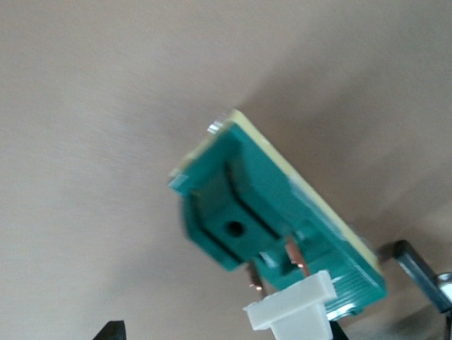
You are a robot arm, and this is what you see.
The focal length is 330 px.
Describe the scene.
A teal plastic part with a cream face, which looks like an electrical switch, is tilted above or on a plain greyish-beige surface. Copper-coloured metal pieces stick out of it next to a white plastic piece. Black parts show at the bottom and right edges, and the picture is slightly blurry.
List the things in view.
A teal and cream switch-like part with copper-coloured metal pieces, a white plastic piece, and some black parts at the edges.
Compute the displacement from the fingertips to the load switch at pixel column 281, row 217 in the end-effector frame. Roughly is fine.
Right 3 centimeters, then up 6 centimeters, then back 3 centimeters
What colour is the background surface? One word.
Beige
